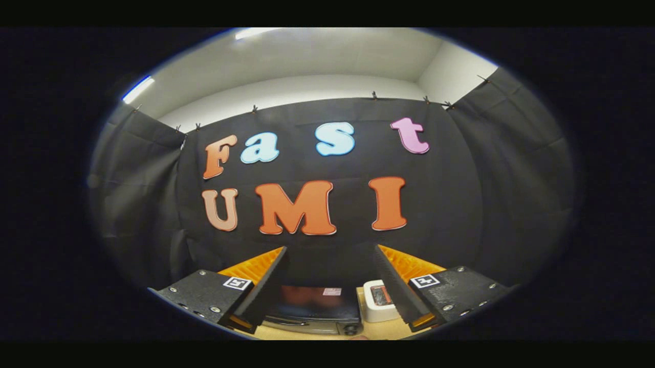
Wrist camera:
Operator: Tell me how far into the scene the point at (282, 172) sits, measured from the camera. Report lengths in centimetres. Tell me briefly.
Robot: The distance from the camera to the point at (282, 172) is 86.3 cm.
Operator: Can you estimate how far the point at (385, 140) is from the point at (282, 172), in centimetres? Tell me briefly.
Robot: Taking depth into account, the point at (282, 172) and the point at (385, 140) are 60.8 cm apart.
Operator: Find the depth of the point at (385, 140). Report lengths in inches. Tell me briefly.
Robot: In this image, the depth of the point at (385, 140) is roughly 34.7 in.
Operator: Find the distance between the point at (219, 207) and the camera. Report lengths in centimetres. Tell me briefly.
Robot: The point at (219, 207) appears at a camera distance of 85.4 cm.
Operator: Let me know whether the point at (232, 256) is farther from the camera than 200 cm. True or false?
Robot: False
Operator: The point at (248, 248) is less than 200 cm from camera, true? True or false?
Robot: True
